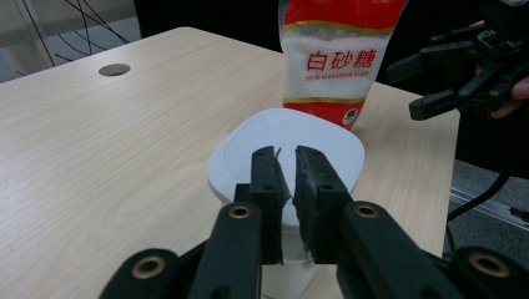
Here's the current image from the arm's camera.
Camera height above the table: 0.215 meters
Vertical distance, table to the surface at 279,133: 0.117 meters
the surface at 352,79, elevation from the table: 0.087 meters
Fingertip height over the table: 0.135 meters
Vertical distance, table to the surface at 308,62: 0.107 meters
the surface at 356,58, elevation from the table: 0.110 meters
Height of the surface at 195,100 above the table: 0.000 meters
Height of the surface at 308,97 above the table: 0.070 meters
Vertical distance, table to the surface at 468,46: 0.125 meters
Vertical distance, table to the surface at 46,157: 0.000 meters
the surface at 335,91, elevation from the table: 0.075 meters
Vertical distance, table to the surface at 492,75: 0.114 meters
